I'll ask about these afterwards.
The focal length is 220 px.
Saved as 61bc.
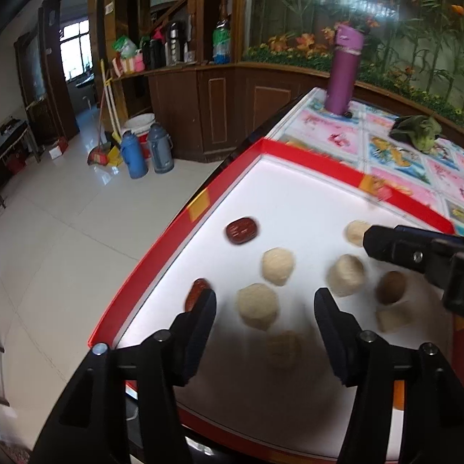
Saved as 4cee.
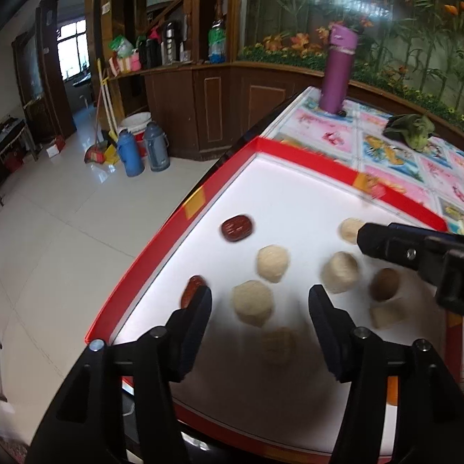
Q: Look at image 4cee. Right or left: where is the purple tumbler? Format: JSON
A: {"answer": "right"}
